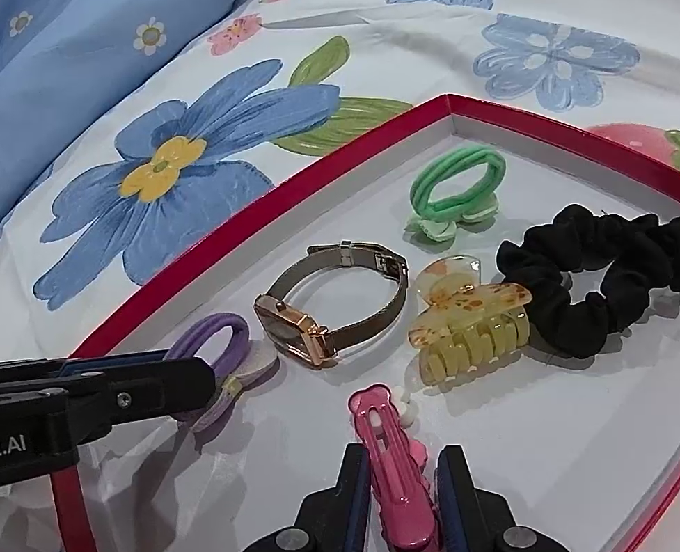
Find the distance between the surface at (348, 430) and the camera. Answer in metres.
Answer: 0.142
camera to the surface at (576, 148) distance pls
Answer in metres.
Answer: 0.188
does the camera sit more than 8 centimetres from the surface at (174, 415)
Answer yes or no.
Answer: yes
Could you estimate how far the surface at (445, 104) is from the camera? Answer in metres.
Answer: 0.247
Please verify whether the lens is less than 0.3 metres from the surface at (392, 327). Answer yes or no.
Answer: yes
